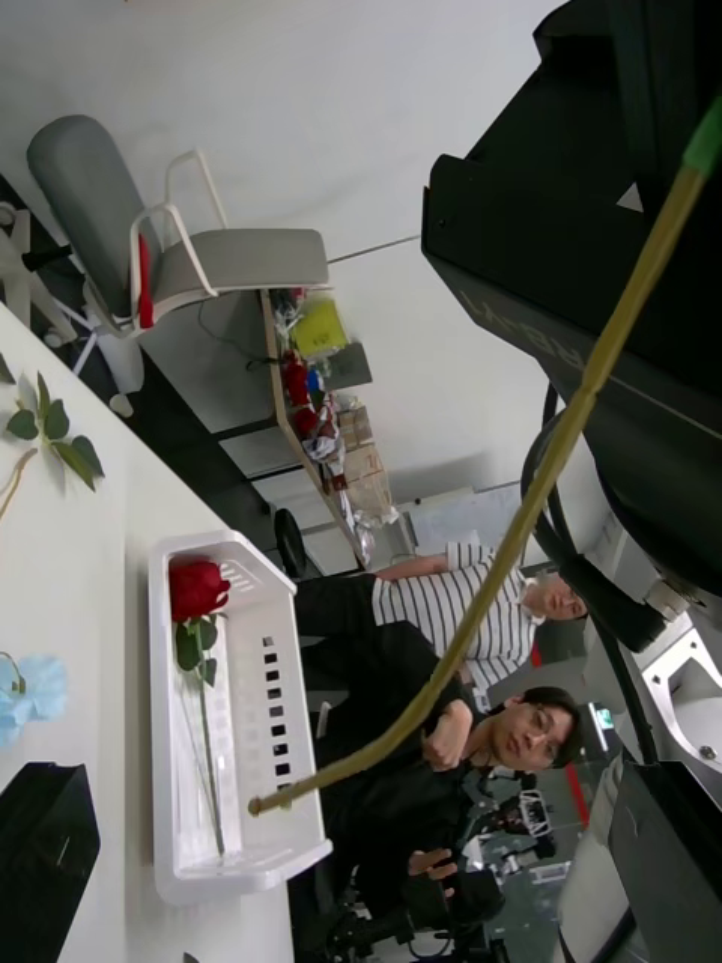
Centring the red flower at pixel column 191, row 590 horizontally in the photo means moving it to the right.
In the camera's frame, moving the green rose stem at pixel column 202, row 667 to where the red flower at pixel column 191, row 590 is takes 0 centimetres left, 10 centimetres up and 4 centimetres back.
